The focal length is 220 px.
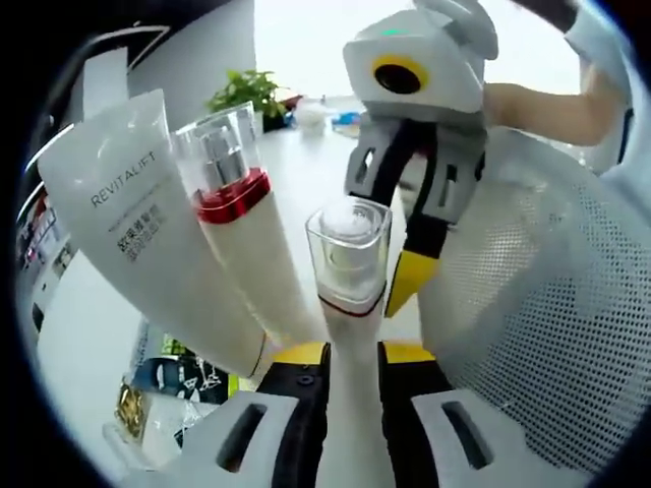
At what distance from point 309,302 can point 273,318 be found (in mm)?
57

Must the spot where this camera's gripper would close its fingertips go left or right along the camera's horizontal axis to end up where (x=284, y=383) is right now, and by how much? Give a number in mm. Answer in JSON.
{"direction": "left", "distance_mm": 21}

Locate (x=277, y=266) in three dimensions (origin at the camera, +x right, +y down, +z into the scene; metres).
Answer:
(-0.040, 0.010, 0.120)

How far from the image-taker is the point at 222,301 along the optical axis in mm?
92

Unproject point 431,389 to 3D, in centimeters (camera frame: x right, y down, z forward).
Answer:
(3.1, 5.0, 6.1)

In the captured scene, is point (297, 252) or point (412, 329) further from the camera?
point (297, 252)

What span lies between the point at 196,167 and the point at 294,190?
303mm

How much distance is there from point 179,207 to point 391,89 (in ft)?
0.37

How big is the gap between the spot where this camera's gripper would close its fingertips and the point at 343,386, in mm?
51

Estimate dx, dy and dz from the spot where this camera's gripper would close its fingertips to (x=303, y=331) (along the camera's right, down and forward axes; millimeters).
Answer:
(-33, 18, 46)

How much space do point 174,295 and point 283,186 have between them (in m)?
0.35

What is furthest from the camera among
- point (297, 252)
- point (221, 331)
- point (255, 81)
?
point (255, 81)

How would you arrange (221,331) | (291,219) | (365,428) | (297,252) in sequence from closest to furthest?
1. (221,331)
2. (365,428)
3. (297,252)
4. (291,219)

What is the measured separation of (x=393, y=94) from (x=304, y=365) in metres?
0.14

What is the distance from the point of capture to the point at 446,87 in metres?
0.07

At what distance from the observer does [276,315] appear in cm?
13.9

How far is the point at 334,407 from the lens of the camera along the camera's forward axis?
0.12 m

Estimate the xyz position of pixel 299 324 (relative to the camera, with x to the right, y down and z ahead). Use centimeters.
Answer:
(-3.8, 6.1, 16.7)

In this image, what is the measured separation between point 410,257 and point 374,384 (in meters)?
0.10

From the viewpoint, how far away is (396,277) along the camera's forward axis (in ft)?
0.40

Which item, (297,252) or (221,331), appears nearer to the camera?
(221,331)

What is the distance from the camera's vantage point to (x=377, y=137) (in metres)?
0.13

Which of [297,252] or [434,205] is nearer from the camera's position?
[434,205]

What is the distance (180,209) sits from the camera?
0.07 metres

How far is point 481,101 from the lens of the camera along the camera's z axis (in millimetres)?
70

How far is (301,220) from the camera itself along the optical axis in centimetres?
29.4

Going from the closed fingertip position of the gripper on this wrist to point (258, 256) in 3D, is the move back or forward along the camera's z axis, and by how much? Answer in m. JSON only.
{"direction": "back", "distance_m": 0.018}
